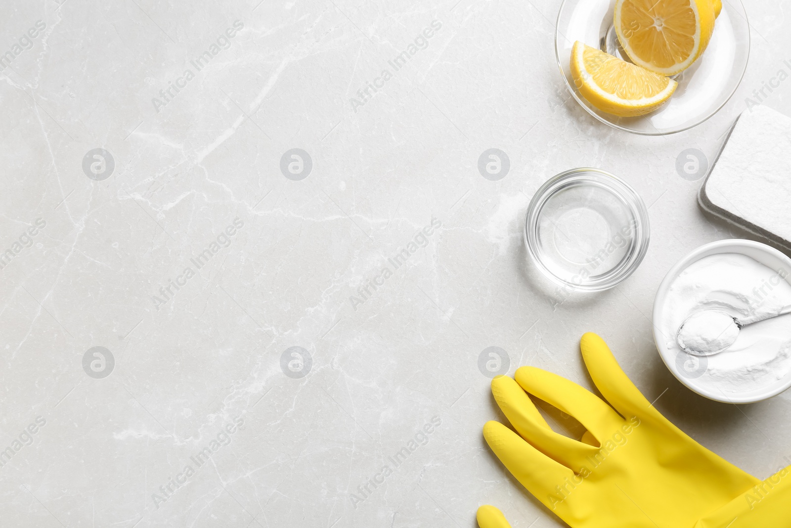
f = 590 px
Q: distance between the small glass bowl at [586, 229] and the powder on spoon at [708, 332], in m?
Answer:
0.094
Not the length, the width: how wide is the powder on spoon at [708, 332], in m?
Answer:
0.025
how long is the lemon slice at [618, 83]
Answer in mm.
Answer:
62
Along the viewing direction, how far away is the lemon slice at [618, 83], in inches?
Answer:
14.2
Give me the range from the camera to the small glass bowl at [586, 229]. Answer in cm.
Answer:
37.9
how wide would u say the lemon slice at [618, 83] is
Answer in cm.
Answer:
3.3
